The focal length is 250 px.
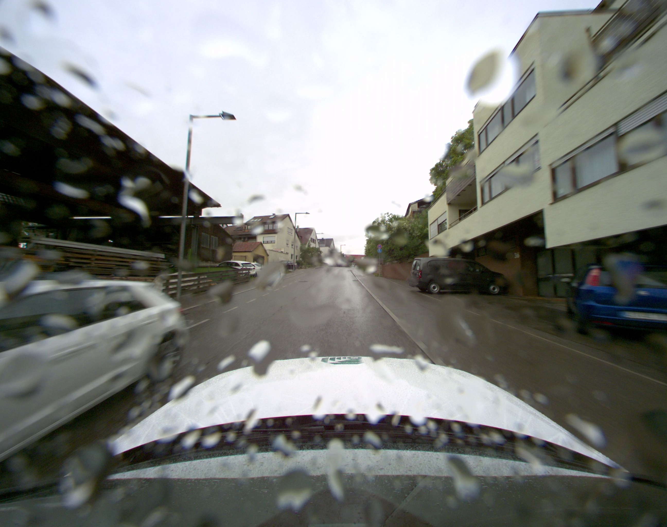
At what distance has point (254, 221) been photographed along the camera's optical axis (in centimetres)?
5189

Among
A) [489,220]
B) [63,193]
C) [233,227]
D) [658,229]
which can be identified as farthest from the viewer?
[233,227]

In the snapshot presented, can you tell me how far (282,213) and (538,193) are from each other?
162 feet

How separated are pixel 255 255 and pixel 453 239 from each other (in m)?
23.2

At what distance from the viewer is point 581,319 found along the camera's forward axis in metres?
4.96

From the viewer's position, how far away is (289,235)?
5379 centimetres

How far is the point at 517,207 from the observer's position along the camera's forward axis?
9.61 m

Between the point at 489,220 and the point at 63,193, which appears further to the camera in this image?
the point at 63,193

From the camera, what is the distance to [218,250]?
2463cm

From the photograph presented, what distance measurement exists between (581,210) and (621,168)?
1.23 meters

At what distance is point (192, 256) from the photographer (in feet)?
63.1

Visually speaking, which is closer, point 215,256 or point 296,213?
point 215,256

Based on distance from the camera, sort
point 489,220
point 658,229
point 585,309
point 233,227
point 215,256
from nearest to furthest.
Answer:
point 585,309 < point 658,229 < point 489,220 < point 215,256 < point 233,227

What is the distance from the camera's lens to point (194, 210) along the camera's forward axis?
19.4 m

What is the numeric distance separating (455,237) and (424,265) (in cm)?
480

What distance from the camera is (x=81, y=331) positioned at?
236 centimetres

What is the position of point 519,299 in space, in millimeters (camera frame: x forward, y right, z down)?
(9790, 7098, 1439)

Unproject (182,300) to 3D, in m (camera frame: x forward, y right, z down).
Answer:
(3.91, -2.44, 0.60)

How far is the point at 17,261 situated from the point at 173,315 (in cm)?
1281

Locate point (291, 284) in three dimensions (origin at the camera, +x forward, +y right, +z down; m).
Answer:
(17.18, -3.20, 1.50)

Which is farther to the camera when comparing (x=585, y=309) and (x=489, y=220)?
(x=489, y=220)

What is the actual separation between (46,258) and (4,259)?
288cm

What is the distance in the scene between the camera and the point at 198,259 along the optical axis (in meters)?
22.0
